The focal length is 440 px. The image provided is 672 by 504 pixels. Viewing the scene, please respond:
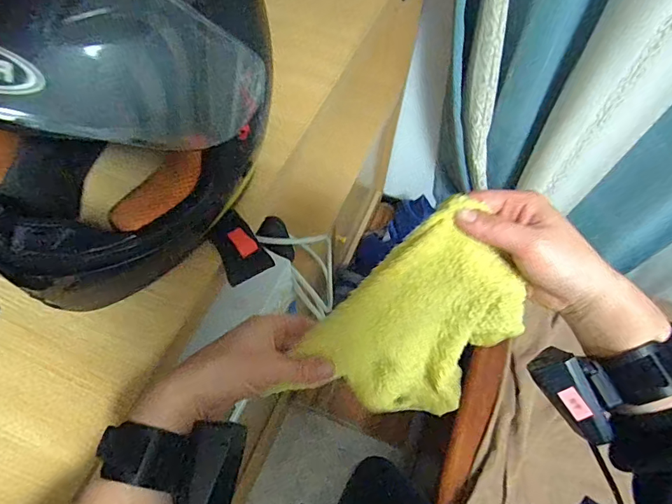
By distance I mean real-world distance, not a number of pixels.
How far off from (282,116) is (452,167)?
904 millimetres

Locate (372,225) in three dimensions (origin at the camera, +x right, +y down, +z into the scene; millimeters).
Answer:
(135, -97, 1609)

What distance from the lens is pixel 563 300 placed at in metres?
0.32

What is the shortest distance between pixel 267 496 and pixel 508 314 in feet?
3.60

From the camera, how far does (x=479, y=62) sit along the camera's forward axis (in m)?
0.91

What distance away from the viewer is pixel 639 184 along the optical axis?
3.778ft

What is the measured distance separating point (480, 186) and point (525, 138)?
0.19 meters

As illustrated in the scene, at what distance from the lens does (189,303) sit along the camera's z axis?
42.2 centimetres

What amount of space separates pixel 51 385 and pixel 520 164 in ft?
3.55

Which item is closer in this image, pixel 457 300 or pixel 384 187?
pixel 457 300

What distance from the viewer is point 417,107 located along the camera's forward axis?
51.03 inches

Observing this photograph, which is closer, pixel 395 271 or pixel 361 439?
pixel 395 271

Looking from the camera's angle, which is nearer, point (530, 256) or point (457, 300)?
point (530, 256)

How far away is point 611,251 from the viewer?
1388 mm

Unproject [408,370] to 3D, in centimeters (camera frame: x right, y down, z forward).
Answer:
(6.9, 11.3, 41.6)

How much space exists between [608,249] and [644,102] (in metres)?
0.59

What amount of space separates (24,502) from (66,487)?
0.095 ft

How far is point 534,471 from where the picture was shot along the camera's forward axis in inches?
33.47

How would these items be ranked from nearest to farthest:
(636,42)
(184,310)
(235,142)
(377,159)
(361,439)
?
1. (235,142)
2. (184,310)
3. (636,42)
4. (361,439)
5. (377,159)

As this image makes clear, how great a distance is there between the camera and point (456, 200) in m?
0.31

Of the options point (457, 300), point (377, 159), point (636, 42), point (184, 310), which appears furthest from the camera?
point (377, 159)

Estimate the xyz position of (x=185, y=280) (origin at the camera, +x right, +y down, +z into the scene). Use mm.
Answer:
(-146, 28, 424)

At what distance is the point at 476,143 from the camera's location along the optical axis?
1.10 meters
